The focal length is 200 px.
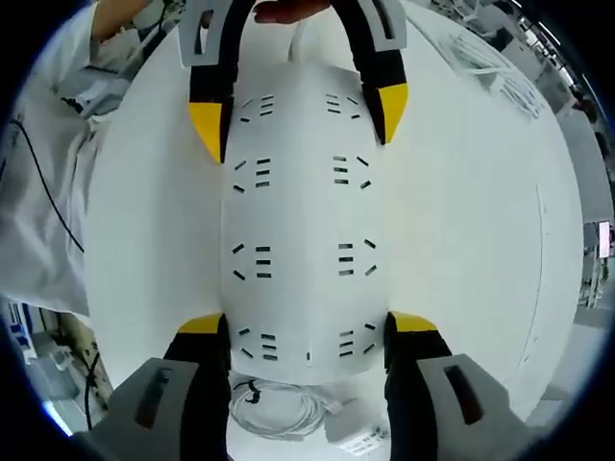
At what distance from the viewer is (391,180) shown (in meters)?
0.128

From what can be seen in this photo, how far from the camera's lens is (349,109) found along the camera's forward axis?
4.25 inches

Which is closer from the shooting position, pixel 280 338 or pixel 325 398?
pixel 280 338

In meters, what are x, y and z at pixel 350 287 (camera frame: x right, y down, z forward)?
(0.021, 0.029, 0.095)

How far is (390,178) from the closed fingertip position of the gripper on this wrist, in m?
0.101

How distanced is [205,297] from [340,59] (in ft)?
0.752

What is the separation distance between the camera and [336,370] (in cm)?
8.8

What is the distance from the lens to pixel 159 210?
0.406 feet

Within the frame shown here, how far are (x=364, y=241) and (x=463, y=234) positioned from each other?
0.316 feet

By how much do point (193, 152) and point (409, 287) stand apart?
18.3cm

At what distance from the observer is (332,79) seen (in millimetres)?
107

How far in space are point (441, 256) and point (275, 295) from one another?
4.62 inches

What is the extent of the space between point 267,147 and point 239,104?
0.044 metres

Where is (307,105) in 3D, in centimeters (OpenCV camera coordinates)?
(0.0, -7.0, 10.0)

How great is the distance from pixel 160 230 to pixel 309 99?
0.136 m

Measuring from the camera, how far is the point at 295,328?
0.290 ft

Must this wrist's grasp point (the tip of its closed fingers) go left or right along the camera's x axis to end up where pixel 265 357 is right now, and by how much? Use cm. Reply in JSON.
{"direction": "left", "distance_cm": 3.3}

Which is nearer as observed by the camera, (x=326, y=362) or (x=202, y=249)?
(x=326, y=362)

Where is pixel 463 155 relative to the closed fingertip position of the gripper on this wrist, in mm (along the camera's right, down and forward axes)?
(127, -121, 4)

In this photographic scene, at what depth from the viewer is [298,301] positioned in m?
0.090

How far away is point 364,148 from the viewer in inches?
4.24

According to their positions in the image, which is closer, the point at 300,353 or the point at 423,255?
the point at 300,353

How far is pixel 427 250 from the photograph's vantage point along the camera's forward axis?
124 millimetres

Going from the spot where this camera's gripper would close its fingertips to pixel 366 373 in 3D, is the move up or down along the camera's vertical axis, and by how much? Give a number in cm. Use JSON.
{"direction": "down", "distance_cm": 4.9}

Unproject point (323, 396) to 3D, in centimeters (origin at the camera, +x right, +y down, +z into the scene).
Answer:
(1.2, 12.4, 11.2)
